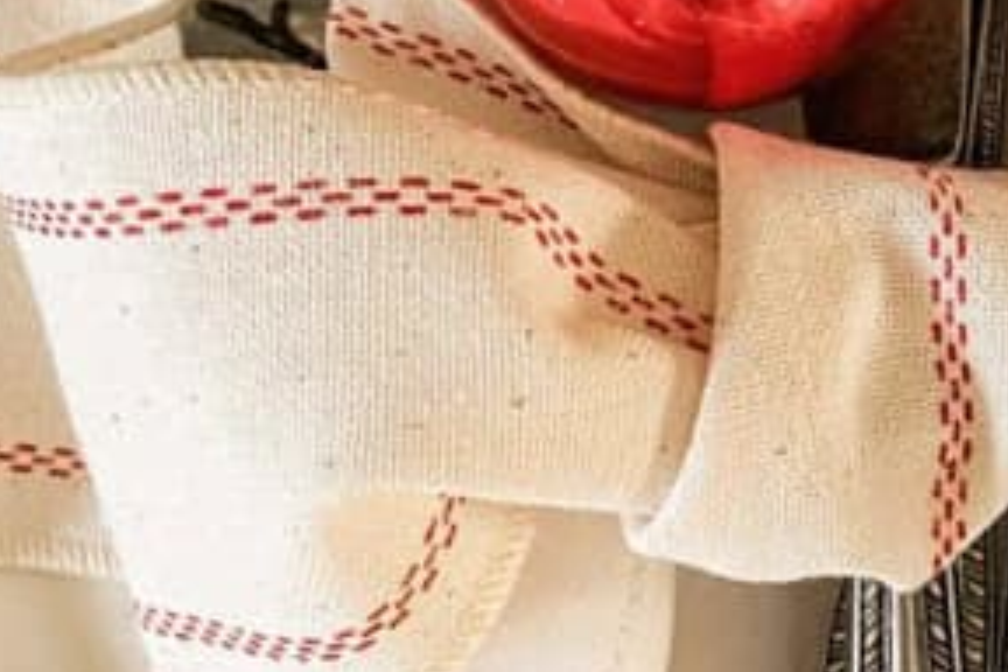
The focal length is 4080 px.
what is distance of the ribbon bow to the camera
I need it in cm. 35.8
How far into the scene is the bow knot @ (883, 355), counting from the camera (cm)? 36.0
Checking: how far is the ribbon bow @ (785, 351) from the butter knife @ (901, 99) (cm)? 4.2
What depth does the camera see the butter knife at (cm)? 39.2
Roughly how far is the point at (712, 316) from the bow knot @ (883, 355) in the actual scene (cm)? 1.7
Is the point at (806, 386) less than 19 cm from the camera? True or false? false
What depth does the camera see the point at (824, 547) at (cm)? 35.9
